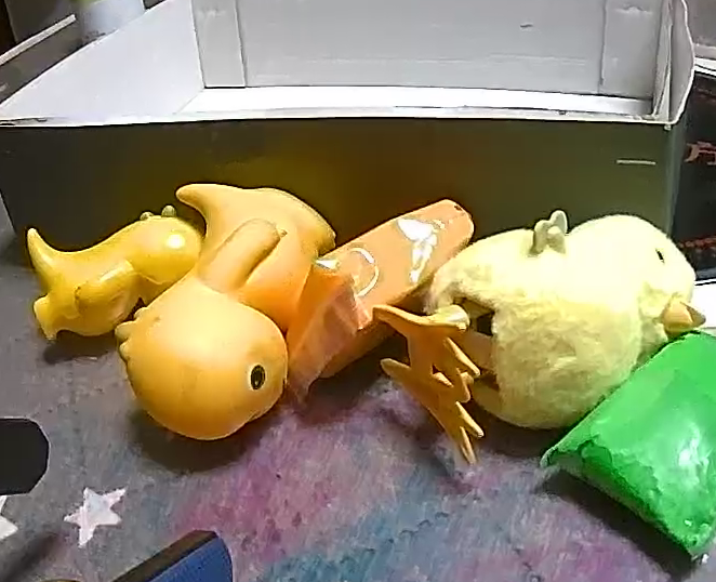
Quick one: depth of the green bag located at (685, 439), in inches? Just the number.
Answer:
7.4
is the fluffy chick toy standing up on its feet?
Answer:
no, it's lying down
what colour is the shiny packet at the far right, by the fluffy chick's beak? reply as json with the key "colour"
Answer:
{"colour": "green"}
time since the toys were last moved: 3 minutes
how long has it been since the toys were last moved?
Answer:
3 minutes
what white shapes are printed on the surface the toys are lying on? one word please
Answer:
stars
